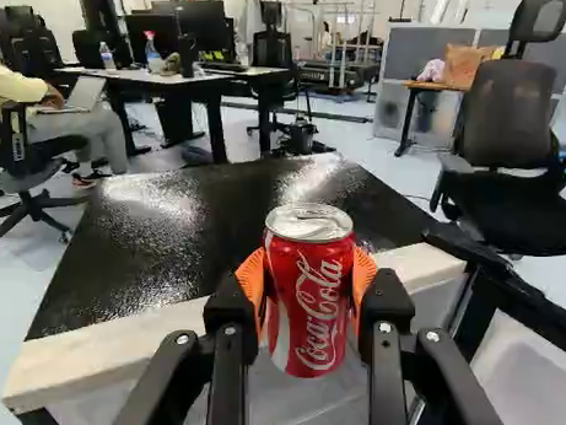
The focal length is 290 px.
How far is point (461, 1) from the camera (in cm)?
329.9
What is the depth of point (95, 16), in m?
3.938
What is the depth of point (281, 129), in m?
3.232
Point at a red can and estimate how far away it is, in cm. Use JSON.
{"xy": [323, 272], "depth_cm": 16.3}
